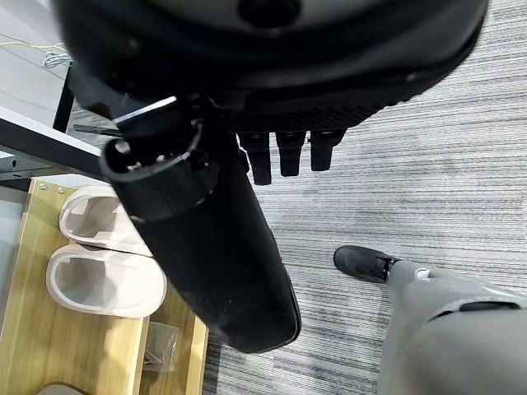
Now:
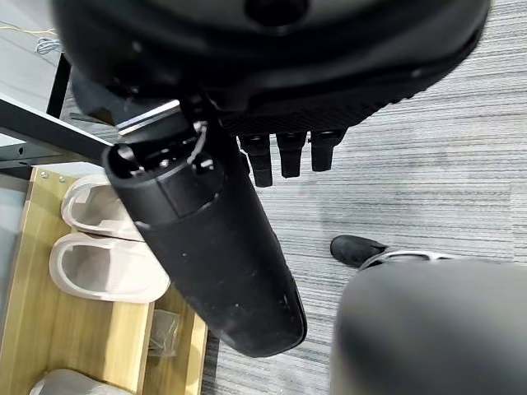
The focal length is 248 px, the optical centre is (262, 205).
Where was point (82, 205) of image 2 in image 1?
[79, 216]
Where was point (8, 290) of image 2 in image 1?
[4, 303]
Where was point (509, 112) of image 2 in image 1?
[517, 117]
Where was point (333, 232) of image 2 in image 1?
[336, 242]
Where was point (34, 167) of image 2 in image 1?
[32, 179]
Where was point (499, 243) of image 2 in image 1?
[511, 253]
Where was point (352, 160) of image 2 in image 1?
[355, 168]
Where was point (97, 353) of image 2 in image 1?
[91, 369]
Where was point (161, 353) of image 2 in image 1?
[160, 368]
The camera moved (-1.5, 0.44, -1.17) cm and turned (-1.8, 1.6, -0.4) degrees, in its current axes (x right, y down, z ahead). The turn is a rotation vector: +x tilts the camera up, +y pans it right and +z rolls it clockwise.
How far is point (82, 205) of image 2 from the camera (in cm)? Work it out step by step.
In image 1: (79, 216)
Lens distortion: small
Without the rotation = (79, 216) rotated by (1.8, -1.6, 0.4) degrees = (68, 207)
Parallax in x = 68 - 82 = -14 px
Pixels from centre = 68 - 262 = -194 px
Depth = (focal length * move right - pixels from centre * move ahead) / parallax = (248 * (-1.5) - (-194) * (-1.17)) / (-14) = (-372 - 226.98) / (-14) = -598.98 / (-14) = 42.8 cm
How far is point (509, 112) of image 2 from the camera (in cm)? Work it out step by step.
In image 1: (517, 117)
Lens distortion: small
Without the rotation = (517, 117) rotated by (1.8, -1.6, 0.4) degrees = (507, 112)
Parallax in x = 507 - 509 = -2 px, too small to triangulate
Estimated depth ≈ 54.6 cm
